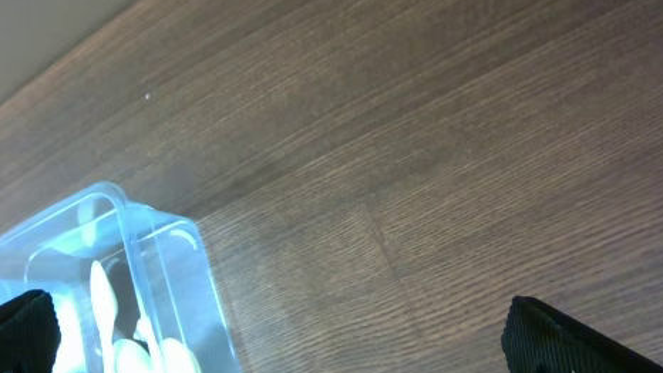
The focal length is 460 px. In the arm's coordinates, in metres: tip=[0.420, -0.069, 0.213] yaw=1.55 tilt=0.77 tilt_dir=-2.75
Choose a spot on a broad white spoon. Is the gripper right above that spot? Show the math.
Broad white spoon: at (100, 285)
Going straight down, the gripper lands at: (409, 286)
Offset right in the image ≈ -0.250 m
Offset up in the image ≈ -0.003 m
Image right, in the arm's axes = (cos(yaw), sin(yaw)) = (cos(1.55), sin(1.55)) = (0.021, 1.000)
Image up, in the arm's axes = (-sin(yaw), cos(yaw)) = (-1.000, 0.021)
Move = offset right · image right + offset up · image up = -0.250 · (0.021, 1.000) + (-0.003) · (-1.000, 0.021) = (-0.002, -0.250) m
Target = tip + move = (0.420, -0.069) + (-0.002, -0.250) = (0.418, -0.319) m
Length of the move = √((-0.002)² + (-0.250)²) = 0.250 m
Lined up (within 0.02 m)? 0.250 ≥ 0.02, so no
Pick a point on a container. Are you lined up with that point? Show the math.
Container: at (103, 231)
Going straight down, the gripper lands at: (409, 286)
Offset right in the image ≈ -0.229 m
Offset up in the image ≈ 0.038 m
Image right, in the arm's axes = (cos(yaw), sin(yaw)) = (cos(1.55), sin(1.55)) = (0.021, 1.000)
Image up, in the arm's axes = (-sin(yaw), cos(yaw)) = (-1.000, 0.021)
Move = offset right · image right + offset up · image up = -0.229 · (0.021, 1.000) + 0.038 · (-1.000, 0.021) = (-0.043, -0.228) m
Target = tip + move = (0.420, -0.069) + (-0.043, -0.228) = (0.377, -0.297) m
Length of the move = √((-0.043)² + (-0.228)²) = 0.232 m
Lined up (within 0.02 m)? 0.232 ≥ 0.02, so no
